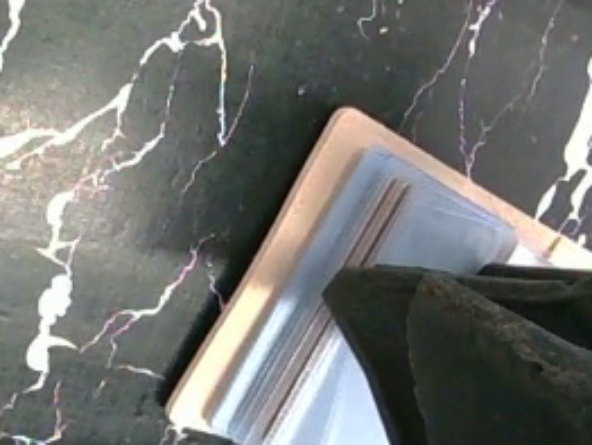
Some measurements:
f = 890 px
1. How far away does pixel (518, 297) sit from the point where this was shot?
The estimated depth of pixel (518, 297) from the camera is 203 mm.
2. How far away does pixel (511, 217) sit from the point where this was shot?
The estimated depth of pixel (511, 217) from the camera is 296 mm.
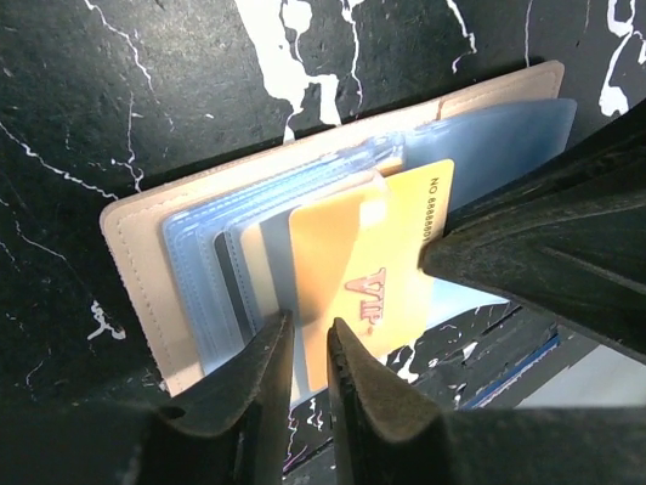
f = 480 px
3. How far away does pixel (220, 113) sit from the point where this was shot?
The estimated depth of pixel (220, 113) from the camera is 114 mm.
4. How far away does pixel (587, 55) sit from the point where this was shot?
The estimated depth of pixel (587, 55) from the camera is 180 mm.
